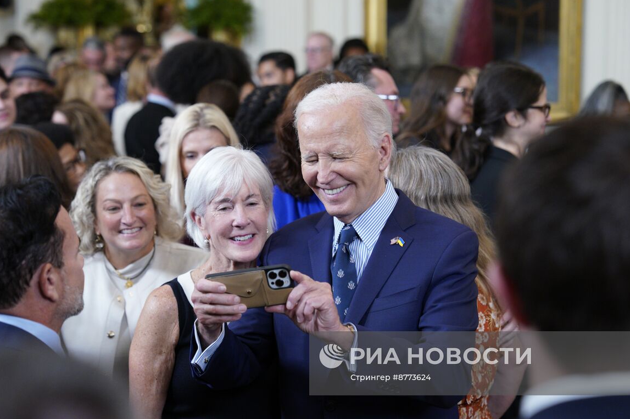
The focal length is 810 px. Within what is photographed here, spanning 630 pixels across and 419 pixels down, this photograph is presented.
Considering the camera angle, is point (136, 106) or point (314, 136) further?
point (136, 106)

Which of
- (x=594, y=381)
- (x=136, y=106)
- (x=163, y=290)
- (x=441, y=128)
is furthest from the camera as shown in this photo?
(x=136, y=106)

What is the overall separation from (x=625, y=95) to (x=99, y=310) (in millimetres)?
5282

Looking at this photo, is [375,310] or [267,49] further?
[267,49]

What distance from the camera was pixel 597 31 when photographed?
8.76 m

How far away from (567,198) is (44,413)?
664mm

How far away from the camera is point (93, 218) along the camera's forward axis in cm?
349

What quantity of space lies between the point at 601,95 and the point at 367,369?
5.42 meters

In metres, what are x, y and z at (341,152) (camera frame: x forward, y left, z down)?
(2.40, -0.08, -0.17)

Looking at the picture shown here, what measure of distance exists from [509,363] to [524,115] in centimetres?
170

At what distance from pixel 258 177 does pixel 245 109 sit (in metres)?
1.67

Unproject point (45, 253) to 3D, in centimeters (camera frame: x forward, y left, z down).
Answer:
(237, 79, 13)

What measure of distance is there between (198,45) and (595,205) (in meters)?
4.81

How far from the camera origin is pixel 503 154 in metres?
4.26

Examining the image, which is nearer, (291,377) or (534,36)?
(291,377)

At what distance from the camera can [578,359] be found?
1.09 meters

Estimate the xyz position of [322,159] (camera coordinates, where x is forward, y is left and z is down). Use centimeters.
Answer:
(242, -2, -15)

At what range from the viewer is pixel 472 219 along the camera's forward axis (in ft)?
9.46

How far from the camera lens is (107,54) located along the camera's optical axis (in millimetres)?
10529

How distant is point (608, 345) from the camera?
1.08m

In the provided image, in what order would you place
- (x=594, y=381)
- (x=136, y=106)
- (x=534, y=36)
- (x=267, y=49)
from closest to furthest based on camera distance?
(x=594, y=381) < (x=136, y=106) < (x=534, y=36) < (x=267, y=49)

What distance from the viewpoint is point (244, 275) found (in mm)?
2084

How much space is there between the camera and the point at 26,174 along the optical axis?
390cm
